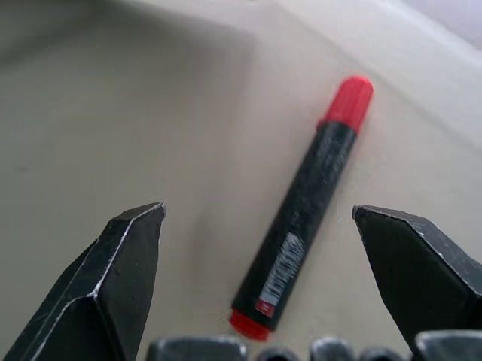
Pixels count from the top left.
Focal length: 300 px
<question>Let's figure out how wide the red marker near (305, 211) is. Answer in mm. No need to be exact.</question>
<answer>19</answer>
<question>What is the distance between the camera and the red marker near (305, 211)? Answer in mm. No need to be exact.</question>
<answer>129</answer>
